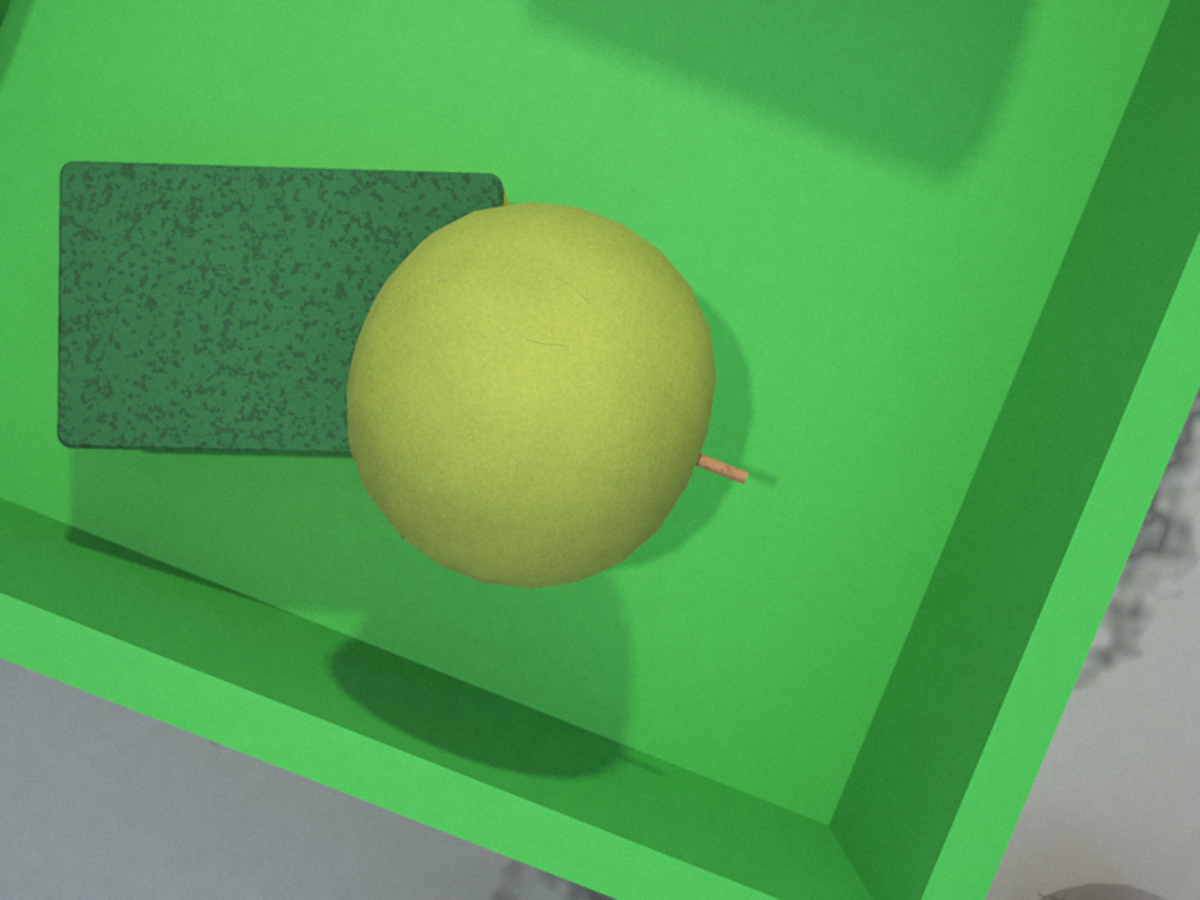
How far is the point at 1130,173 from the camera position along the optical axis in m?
0.293

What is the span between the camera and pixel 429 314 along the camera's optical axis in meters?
0.208

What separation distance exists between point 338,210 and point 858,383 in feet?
0.455

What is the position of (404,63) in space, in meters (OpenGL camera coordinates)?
(-0.050, 0.099, -0.311)

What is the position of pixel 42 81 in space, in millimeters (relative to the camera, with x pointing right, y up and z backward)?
(-142, 94, -309)

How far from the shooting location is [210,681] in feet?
0.799

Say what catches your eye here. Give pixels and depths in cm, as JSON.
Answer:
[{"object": "sponge", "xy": [229, 297], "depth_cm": 27.3}]

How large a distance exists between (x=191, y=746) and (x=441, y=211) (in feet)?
0.516

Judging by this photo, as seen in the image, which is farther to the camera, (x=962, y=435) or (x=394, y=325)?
(x=962, y=435)

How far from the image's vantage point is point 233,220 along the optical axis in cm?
27.3

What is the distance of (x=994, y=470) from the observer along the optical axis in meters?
0.304

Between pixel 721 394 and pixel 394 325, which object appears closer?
pixel 394 325

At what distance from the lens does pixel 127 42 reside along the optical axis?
0.309m

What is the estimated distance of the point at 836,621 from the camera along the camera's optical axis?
1.044 feet

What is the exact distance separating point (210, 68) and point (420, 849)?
211 mm

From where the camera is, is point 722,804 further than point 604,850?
Yes

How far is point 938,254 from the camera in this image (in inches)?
12.41

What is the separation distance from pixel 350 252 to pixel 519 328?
0.281 feet
